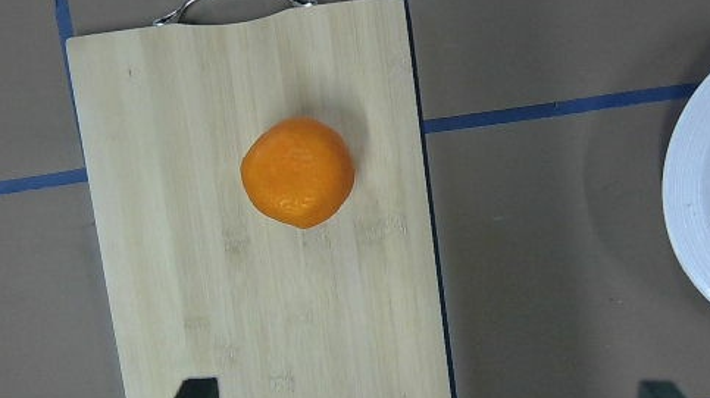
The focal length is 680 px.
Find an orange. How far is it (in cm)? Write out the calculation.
Pixel: (296, 172)
Edge pixels: (260, 211), (339, 132)
Span in the image = √((339 − 260)² + (211 − 132)²) = 112 px
Actual span ≈ 7.3 cm
Distance from the camera = focal length × actual span / span in the image = 680 × 7.3 / 112 = 44.3 cm
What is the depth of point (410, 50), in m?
0.487
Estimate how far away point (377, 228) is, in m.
0.495
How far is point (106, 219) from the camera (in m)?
0.501
